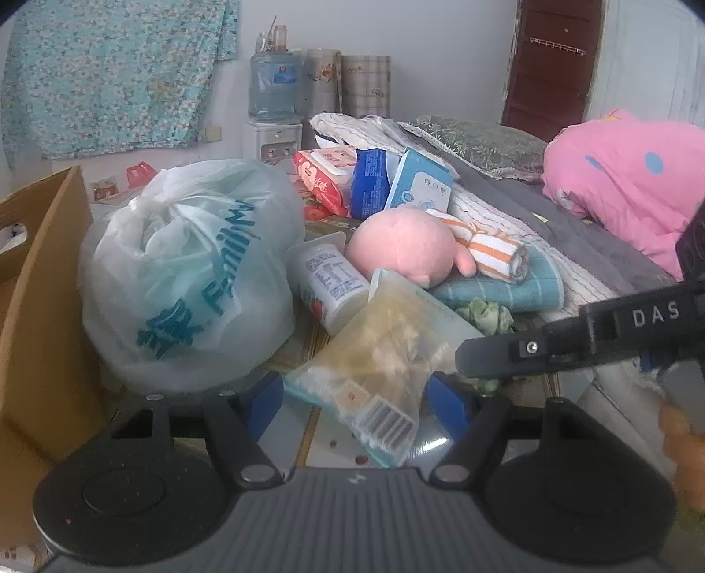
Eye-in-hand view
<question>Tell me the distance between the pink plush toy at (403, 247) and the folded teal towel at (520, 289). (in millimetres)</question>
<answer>115 mm</answer>
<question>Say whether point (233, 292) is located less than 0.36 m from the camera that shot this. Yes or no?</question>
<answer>yes</answer>
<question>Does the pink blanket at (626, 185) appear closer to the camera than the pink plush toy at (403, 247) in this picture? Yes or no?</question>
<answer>no</answer>
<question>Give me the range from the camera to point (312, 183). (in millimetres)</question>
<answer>452 mm</answer>
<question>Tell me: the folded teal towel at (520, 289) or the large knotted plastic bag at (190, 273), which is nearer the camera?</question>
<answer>the large knotted plastic bag</answer>
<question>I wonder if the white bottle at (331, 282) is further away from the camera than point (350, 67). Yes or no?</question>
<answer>no</answer>
